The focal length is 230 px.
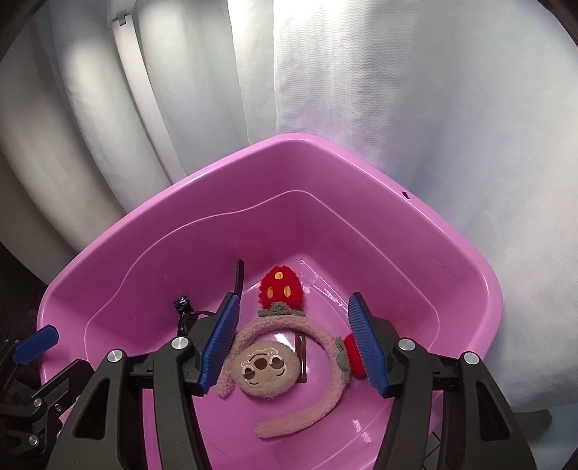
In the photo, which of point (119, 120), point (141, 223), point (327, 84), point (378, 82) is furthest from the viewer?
point (119, 120)

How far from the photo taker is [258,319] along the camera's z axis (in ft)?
0.87

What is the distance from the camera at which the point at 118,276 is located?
18.7 centimetres

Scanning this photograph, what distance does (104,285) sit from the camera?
179 mm

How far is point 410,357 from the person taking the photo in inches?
2.53

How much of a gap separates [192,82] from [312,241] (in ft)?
0.94

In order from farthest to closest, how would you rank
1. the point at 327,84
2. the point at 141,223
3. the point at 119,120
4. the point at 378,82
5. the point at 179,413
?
the point at 119,120
the point at 141,223
the point at 327,84
the point at 378,82
the point at 179,413

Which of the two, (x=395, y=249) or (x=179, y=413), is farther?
(x=395, y=249)

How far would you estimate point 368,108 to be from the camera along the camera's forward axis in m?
0.14

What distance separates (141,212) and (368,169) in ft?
0.65

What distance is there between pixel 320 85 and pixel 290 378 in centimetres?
27.6

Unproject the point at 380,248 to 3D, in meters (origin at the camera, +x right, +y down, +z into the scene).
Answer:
(0.083, 0.012, 0.198)

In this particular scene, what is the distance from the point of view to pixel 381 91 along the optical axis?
0.12 metres

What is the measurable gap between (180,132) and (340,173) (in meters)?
0.27

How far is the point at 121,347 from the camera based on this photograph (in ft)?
0.71

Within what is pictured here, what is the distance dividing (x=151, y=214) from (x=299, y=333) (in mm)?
214

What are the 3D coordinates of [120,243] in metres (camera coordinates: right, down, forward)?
(-0.156, 0.006, 0.173)

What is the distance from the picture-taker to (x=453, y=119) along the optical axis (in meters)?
0.13

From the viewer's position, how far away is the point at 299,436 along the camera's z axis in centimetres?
18.2

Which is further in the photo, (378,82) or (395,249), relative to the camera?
(395,249)

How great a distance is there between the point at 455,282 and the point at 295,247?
0.709 ft

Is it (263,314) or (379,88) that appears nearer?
(379,88)

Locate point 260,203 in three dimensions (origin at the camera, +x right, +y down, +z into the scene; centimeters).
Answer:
(-3.1, -3.4, 24.8)
